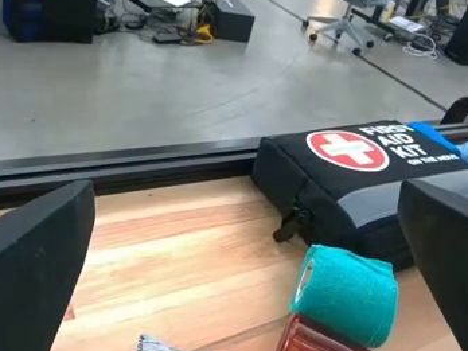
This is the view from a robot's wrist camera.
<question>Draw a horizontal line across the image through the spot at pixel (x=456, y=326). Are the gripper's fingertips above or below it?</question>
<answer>The gripper's fingertips appear above the spot at pixel (x=456, y=326) in the image.</answer>
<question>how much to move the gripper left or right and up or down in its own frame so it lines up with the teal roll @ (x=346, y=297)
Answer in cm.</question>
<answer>Move the gripper 6.8 centimeters to the right and 12.7 centimeters down.</answer>
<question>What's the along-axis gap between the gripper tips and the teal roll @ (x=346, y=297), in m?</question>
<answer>0.104 meters.</answer>
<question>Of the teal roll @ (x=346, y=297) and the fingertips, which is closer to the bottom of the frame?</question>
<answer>The teal roll @ (x=346, y=297) is nearer the bottom of the frame than the fingertips.</answer>
